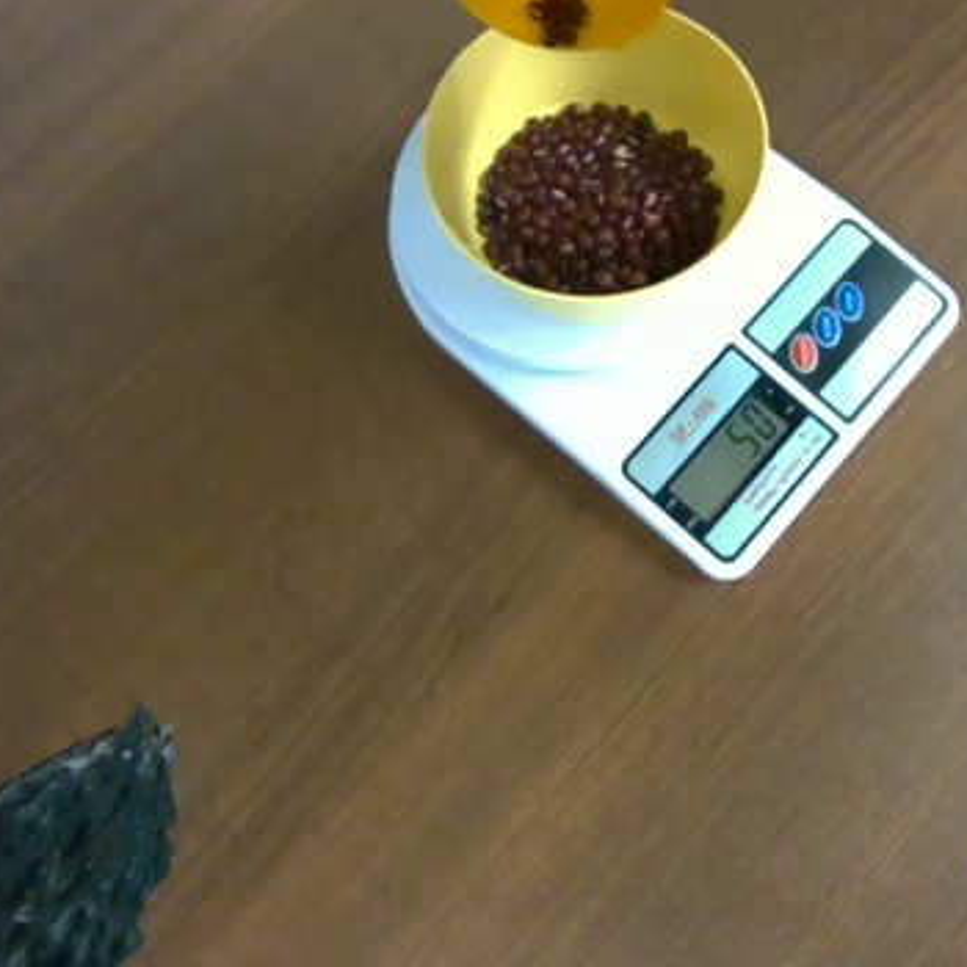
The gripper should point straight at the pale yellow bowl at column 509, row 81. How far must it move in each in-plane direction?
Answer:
1.4 in left, 2.2 in up
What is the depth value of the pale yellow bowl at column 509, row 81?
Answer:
13.2 in
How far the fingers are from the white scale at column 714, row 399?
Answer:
10.4 in
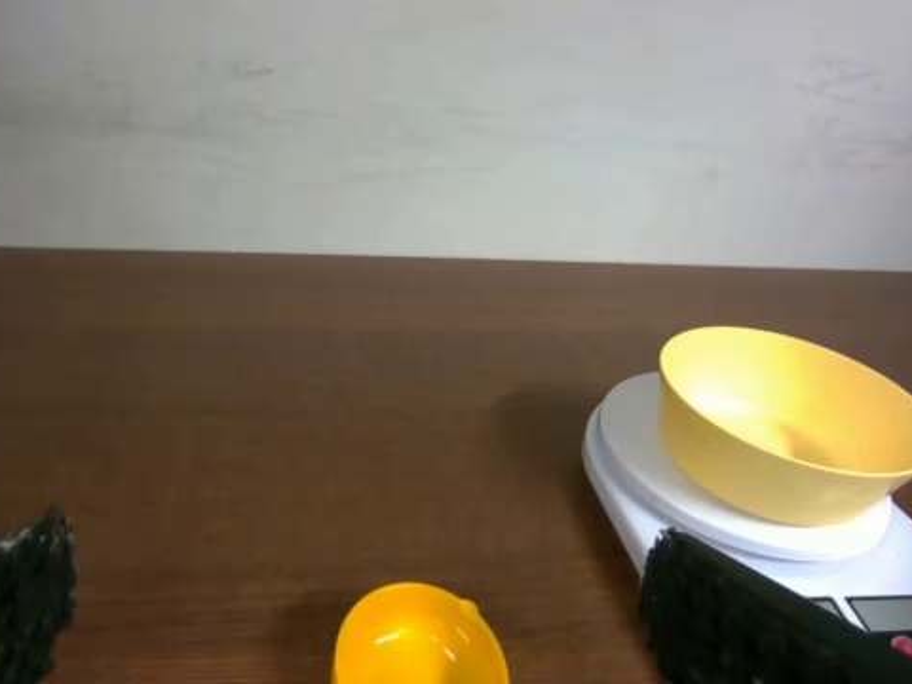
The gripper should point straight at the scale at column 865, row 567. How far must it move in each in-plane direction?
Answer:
9.1 in right, 5.8 in down
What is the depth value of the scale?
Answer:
11.2 in
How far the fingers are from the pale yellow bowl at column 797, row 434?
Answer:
13.3 in
